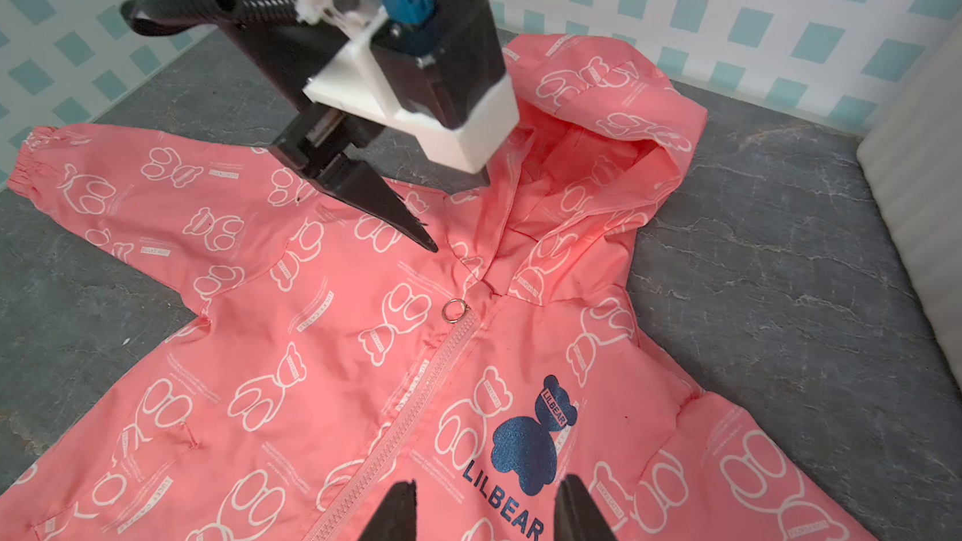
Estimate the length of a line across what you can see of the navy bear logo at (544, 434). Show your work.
Real size ≈ 5.9 cm
Edge pixels: (509, 471), (572, 406)
Apparent size = √((572 − 509)² + (471 − 406)²) = 91 px
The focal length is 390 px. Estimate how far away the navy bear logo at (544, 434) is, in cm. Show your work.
Depth = focal length × real size ÷ apparent size = 390 × 5.9 ÷ 91 = 25.3 cm
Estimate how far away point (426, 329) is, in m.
0.305
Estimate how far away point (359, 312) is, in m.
0.323
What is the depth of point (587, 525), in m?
0.077
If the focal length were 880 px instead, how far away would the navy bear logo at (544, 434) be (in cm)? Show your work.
Depth = focal length × real size ÷ apparent size = 880 × 5.9 ÷ 91 = 57.1 cm
